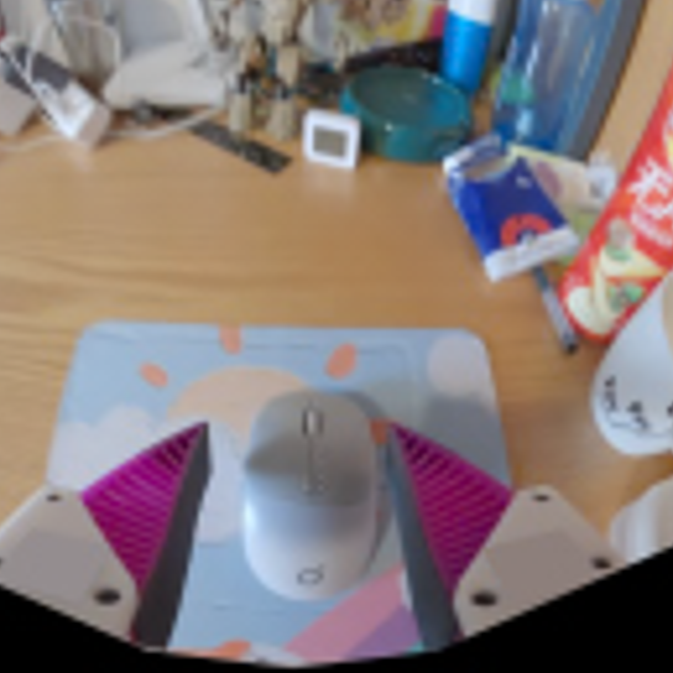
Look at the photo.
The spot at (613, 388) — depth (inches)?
approx. 9 inches

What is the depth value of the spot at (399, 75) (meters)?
approx. 0.38 meters

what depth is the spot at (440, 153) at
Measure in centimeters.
approx. 36 centimeters

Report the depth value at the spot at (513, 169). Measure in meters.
approx. 0.33 meters

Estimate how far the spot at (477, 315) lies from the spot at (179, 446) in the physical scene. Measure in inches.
approx. 9 inches

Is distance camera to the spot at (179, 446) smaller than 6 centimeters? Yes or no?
no

